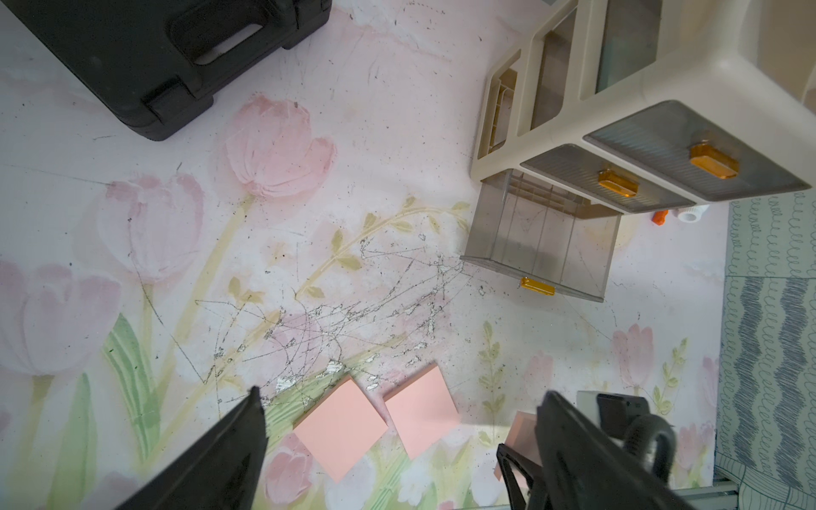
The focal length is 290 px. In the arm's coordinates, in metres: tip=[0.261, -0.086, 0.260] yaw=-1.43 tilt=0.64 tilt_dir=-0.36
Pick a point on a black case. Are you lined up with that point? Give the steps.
Black case: pixel (131, 46)
Going straight down, the gripper lands at: (329, 312)
Gap right in the image ≈ -0.161 m
Gap up in the image ≈ 0.208 m
Image right, in the arm's axes = (cos(yaw), sin(yaw)) = (cos(-1.43), sin(-1.43)) = (0.140, -0.990)
Image up, in the arm's axes = (-sin(yaw), cos(yaw)) = (0.990, 0.140)
Move = gap right · image right + gap up · image up = -0.161 · (0.140, -0.990) + 0.208 · (0.990, 0.140) = (0.183, 0.189) m
Goal = tip + move = (0.261, -0.086) + (0.183, 0.189) = (0.444, 0.103) m
Length of the move = √(0.183² + 0.189²) = 0.263 m
Lined up (within 0.02 m)? 0.263 ≥ 0.02, so no
